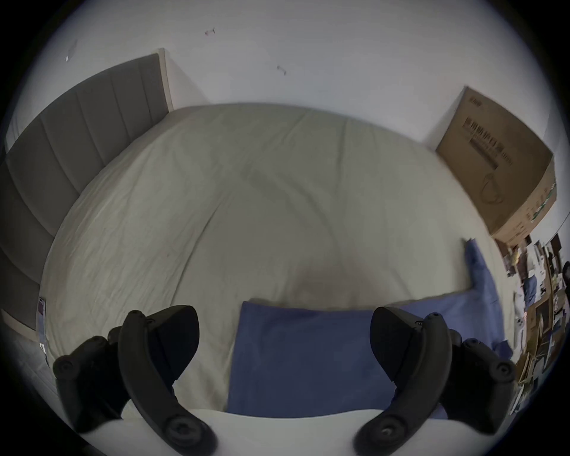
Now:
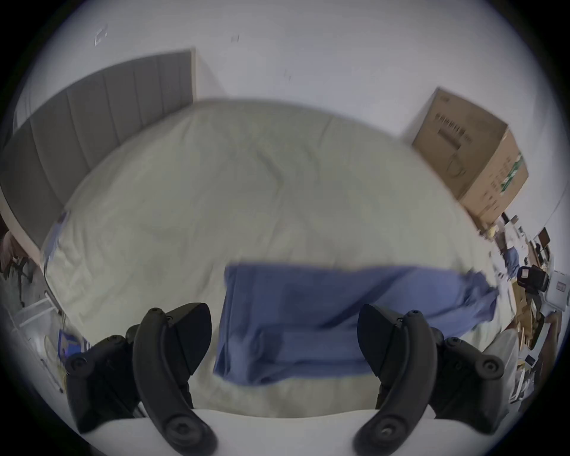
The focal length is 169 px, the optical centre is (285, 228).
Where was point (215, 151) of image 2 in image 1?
[161, 239]
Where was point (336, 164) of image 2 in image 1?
[363, 244]
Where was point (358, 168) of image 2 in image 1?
[394, 243]
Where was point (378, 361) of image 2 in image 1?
on the gripper
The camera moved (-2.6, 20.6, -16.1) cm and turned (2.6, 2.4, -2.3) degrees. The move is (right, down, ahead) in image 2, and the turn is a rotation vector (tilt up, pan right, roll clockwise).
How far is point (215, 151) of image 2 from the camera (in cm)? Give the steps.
Match in image 1: (161, 239)
Lens distortion: too large to triangulate
Depth by eye ~ 36.1 cm
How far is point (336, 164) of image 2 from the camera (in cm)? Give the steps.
Match in image 1: (363, 244)
Lens distortion: too large to triangulate
Depth by eye ~ 40.1 cm
